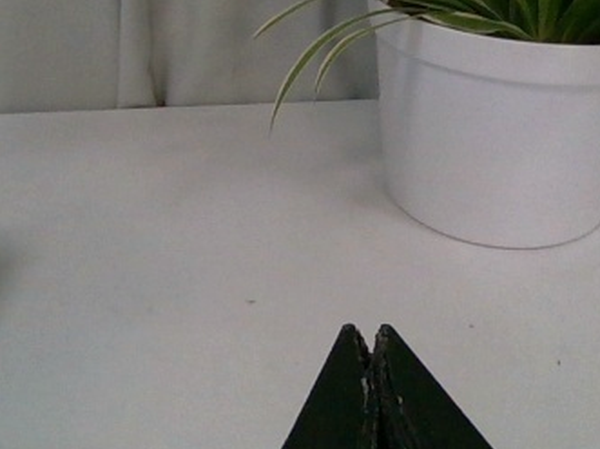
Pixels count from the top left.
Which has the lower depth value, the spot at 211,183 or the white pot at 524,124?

The white pot at 524,124

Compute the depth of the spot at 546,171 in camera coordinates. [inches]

15.6 in

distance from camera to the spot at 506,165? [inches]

15.6 in

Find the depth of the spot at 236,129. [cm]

56.6 cm

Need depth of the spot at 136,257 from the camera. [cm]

42.2 cm

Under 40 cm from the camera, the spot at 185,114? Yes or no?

No

